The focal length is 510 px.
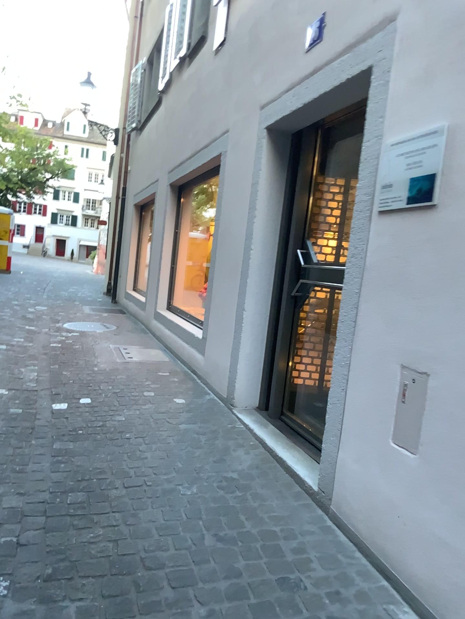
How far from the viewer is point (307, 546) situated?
213cm

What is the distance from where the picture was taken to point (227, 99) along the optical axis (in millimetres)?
4609

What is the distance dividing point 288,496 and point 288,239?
5.97 feet

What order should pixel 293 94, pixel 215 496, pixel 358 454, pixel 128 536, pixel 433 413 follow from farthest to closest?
pixel 293 94
pixel 215 496
pixel 358 454
pixel 128 536
pixel 433 413

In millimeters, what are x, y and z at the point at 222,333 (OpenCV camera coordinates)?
(-71, 252, 4176)

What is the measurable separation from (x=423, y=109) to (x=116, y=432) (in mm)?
2426

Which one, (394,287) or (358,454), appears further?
(358,454)

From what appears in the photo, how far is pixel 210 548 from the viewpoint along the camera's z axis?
2.04m

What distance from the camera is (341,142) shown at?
161 inches

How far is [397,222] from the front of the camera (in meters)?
2.14

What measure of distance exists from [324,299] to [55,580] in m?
2.59

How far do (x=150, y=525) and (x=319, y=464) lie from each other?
86 cm

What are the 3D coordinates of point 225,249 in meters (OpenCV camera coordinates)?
(-0.05, -0.45, 4.33)

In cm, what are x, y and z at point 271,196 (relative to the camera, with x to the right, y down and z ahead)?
(29, -77, 370)

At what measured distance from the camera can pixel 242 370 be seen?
3789 mm

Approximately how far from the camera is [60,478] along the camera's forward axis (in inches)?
98.9

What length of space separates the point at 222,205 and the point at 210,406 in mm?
1747

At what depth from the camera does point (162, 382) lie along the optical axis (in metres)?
4.38

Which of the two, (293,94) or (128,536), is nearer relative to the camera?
(128,536)

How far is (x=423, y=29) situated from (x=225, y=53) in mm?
3161

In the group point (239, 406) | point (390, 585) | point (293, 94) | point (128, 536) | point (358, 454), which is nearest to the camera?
point (390, 585)

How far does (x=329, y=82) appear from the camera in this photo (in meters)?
2.83

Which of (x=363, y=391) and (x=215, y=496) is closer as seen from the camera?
(x=363, y=391)
